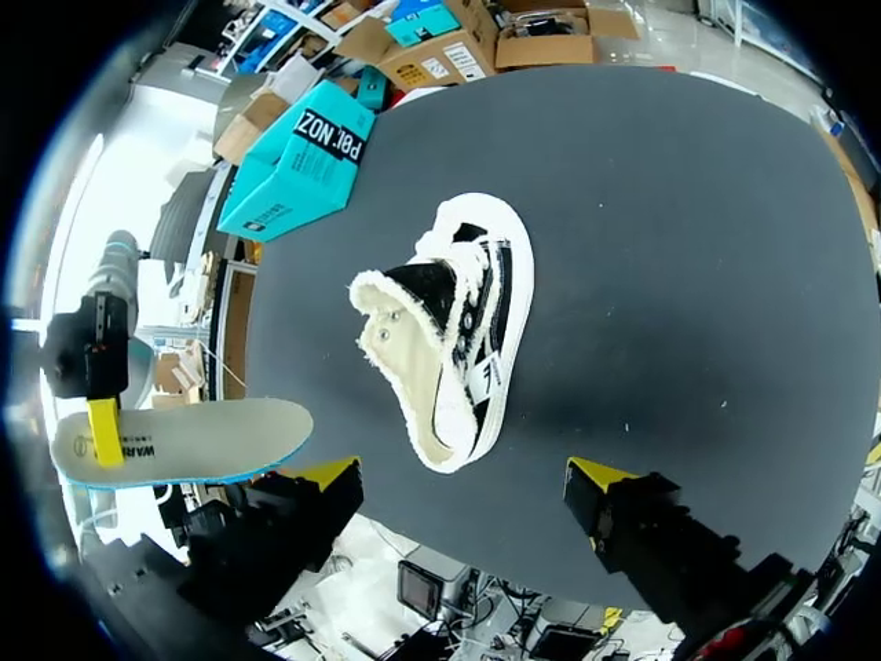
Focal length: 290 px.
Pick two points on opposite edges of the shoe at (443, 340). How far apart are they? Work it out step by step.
Real size ≈ 14.7 cm
Edges: (382, 373), (531, 293)
Size in the image = sqrt((531 - 382)^2 + (373 - 293)^2) = 169 px
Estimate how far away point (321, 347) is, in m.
0.410
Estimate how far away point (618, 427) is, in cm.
21.8
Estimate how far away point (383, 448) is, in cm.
34.2
